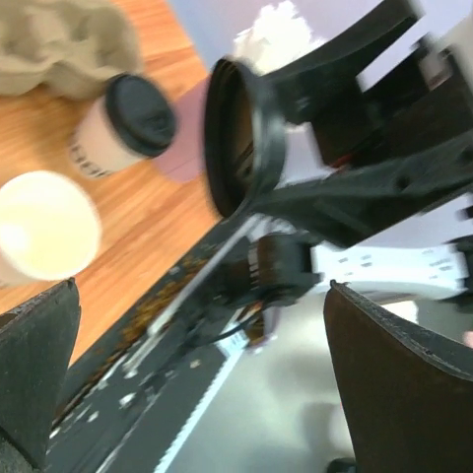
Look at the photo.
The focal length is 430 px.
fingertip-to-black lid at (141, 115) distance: 324 millimetres
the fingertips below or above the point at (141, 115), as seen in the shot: below
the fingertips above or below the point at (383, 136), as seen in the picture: below
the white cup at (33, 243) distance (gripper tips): 229 millimetres
